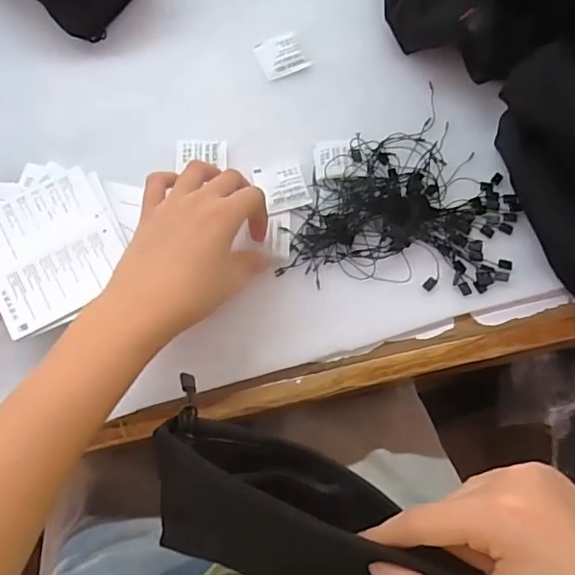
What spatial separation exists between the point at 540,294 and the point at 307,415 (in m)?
0.223

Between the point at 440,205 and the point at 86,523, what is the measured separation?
0.374 metres

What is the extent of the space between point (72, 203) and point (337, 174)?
0.198 metres

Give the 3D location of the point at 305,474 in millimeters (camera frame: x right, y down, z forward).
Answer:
(9, 99, 285)

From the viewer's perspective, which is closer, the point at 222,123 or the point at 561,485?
the point at 561,485

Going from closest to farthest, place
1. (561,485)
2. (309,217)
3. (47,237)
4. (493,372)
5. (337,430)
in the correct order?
(561,485) → (47,237) → (309,217) → (337,430) → (493,372)

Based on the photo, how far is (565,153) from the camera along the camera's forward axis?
381mm

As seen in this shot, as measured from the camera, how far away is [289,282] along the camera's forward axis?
15.89 inches

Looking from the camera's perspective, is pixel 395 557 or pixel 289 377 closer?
pixel 395 557

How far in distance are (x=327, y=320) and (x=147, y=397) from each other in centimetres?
13.7

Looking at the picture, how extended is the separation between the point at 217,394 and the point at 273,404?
4.0 cm

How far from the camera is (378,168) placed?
42.7 centimetres

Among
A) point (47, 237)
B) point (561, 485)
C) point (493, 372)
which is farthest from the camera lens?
point (493, 372)

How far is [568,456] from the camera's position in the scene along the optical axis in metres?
0.567

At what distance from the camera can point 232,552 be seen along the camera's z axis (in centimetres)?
29.4

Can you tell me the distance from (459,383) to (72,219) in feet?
1.747

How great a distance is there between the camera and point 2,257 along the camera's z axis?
370mm

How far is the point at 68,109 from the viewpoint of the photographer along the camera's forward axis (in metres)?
0.447

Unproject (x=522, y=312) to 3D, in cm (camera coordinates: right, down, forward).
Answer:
(17.9, 1.9, 41.1)

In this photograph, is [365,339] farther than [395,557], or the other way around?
[365,339]

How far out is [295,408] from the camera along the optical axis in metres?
0.500

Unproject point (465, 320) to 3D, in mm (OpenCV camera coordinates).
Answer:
(135, 25, 409)

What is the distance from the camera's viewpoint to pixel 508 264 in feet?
1.360
